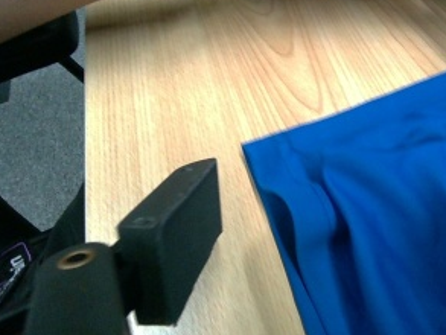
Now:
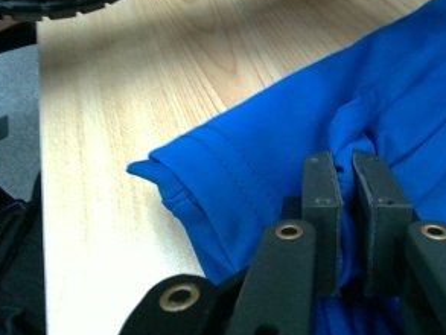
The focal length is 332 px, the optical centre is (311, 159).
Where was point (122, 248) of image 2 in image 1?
out of view
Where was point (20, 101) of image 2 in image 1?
hidden
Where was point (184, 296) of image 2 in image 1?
on the gripper
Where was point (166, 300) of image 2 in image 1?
on the gripper
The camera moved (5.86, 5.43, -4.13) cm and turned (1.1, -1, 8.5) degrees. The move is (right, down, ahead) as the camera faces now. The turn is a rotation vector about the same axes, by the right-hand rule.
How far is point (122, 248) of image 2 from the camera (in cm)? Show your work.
In image 1: out of view, so can't triangulate
Estimated depth ≈ 12.3 cm
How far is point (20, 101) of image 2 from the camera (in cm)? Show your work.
In image 1: hidden, so can't triangulate
Estimated depth ≈ 116.4 cm
